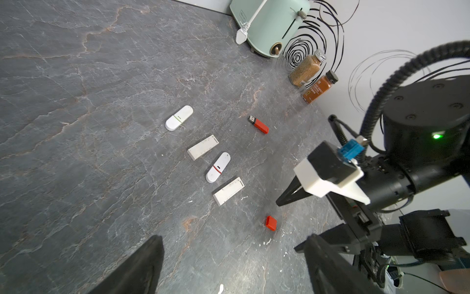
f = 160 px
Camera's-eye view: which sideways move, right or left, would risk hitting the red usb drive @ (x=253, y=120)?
Right.
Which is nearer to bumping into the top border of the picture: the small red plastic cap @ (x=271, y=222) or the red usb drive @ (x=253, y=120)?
The red usb drive.
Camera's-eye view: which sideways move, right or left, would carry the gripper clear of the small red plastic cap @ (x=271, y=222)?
Left.
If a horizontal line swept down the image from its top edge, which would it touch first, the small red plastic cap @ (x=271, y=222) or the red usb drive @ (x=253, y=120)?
The red usb drive.
